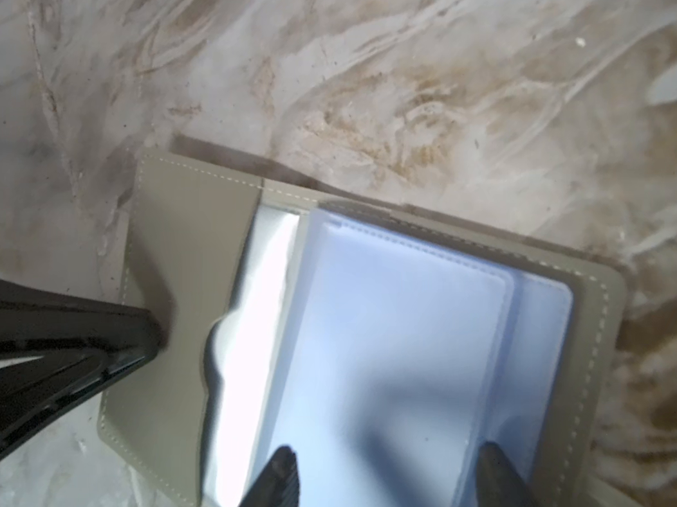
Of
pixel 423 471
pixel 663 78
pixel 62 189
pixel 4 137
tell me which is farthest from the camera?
pixel 4 137

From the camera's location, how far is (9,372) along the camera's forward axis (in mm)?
160

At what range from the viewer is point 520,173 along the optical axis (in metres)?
0.100

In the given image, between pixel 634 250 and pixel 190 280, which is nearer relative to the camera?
pixel 634 250

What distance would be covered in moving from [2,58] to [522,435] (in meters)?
0.309

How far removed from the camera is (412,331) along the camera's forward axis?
0.358ft

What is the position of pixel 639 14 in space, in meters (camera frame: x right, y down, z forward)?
(0.067, -0.050, 0.086)

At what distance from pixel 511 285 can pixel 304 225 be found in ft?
0.202

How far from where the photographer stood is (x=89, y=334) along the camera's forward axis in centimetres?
13.9

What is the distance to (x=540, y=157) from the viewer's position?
9.8 centimetres

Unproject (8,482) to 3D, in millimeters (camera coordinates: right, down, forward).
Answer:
(-152, 99, 231)

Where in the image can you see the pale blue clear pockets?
(400,347)

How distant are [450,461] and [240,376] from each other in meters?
0.071

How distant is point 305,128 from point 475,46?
0.187 ft

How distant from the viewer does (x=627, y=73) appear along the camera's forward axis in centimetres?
8.8

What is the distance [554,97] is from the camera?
0.096 m

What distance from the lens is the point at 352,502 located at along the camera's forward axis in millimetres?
118

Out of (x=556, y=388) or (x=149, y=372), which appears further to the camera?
(x=149, y=372)
